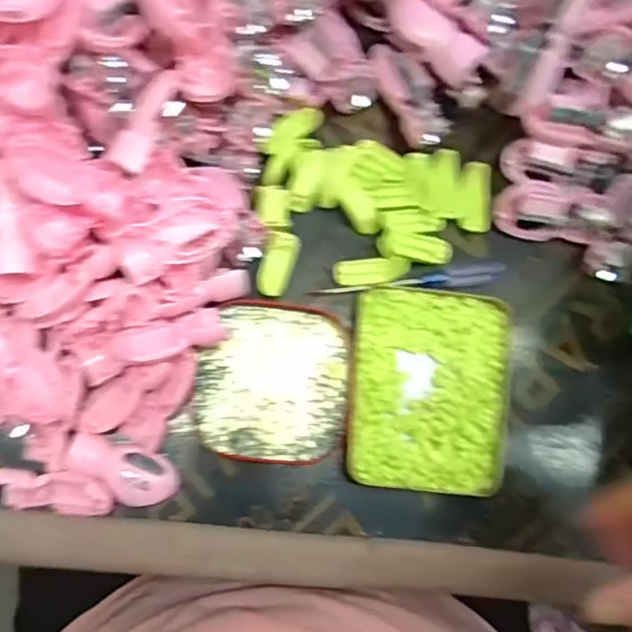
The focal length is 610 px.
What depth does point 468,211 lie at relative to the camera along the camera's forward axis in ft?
1.39

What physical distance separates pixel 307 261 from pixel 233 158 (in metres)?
0.08

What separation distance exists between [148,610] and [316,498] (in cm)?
14.7

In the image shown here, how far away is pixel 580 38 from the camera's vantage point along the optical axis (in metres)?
0.42

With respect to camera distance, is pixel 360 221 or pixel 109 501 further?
pixel 360 221

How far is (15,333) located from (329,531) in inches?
8.93

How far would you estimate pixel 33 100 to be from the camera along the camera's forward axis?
1.059ft

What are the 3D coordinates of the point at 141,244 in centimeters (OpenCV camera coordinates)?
(-10.2, -3.9, 34.8)

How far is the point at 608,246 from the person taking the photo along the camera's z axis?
43.3 centimetres

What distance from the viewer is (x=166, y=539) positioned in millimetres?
352

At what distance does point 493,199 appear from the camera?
1.418 ft

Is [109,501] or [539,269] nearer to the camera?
[109,501]

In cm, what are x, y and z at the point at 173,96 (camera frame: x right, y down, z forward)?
(-8.1, -11.7, 34.7)

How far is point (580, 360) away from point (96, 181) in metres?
0.33

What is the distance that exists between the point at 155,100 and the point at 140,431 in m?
0.19

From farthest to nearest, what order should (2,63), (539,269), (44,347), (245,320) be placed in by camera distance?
(539,269), (245,320), (44,347), (2,63)

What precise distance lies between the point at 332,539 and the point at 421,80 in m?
0.30

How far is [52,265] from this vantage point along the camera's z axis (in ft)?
1.11

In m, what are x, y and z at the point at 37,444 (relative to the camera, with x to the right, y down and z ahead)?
(-0.170, 0.078, 0.343)

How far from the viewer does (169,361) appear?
1.157 feet

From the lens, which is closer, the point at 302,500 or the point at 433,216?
the point at 302,500

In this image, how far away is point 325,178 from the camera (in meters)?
0.41

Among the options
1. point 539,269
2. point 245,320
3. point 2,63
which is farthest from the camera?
point 539,269
